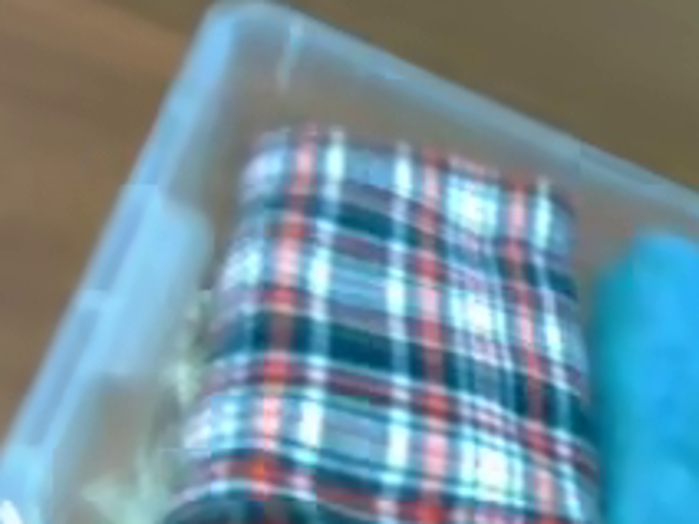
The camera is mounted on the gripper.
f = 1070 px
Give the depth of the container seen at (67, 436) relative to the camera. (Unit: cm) The container seen at (67, 436) sits about 29.5 cm away.
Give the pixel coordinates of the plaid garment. (403, 390)
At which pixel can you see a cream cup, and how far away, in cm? I can't tell, because I don't see any cream cup.
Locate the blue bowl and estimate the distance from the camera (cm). I'd need a view that shows the blue bowl, and this one doesn't.
